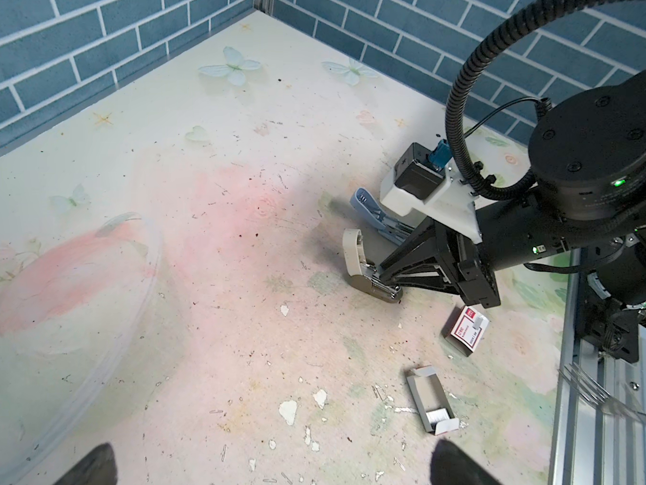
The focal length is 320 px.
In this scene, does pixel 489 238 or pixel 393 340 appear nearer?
pixel 489 238

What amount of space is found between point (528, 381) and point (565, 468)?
8.0cm

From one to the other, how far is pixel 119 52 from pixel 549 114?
1.878 feet

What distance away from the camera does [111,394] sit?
0.257m

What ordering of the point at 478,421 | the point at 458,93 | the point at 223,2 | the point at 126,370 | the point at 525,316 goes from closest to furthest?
the point at 458,93
the point at 126,370
the point at 478,421
the point at 525,316
the point at 223,2

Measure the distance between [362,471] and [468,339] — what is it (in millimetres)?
184

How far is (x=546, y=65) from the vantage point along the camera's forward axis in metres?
0.672

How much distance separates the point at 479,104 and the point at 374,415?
0.647m

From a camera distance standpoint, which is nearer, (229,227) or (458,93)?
(458,93)

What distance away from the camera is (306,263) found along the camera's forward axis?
39.7 cm

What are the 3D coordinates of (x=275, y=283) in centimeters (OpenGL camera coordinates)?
(-5.9, -4.6, -36.9)

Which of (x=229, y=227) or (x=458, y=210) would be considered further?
(x=229, y=227)

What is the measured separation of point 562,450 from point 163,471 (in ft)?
1.320

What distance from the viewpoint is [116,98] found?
1.526ft

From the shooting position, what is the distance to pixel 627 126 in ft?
0.691

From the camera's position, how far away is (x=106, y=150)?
40.6cm

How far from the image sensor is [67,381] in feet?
0.825

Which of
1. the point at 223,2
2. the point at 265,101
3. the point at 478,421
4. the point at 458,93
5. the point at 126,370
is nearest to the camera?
the point at 458,93

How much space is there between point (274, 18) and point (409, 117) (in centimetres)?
36.4

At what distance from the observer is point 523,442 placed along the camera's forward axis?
356mm

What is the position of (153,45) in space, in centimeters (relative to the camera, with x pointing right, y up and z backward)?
(-30.0, 32.0, -54.6)

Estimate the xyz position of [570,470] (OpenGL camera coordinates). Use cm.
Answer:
(24.8, -21.8, -35.6)

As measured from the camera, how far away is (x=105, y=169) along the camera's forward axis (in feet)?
1.280
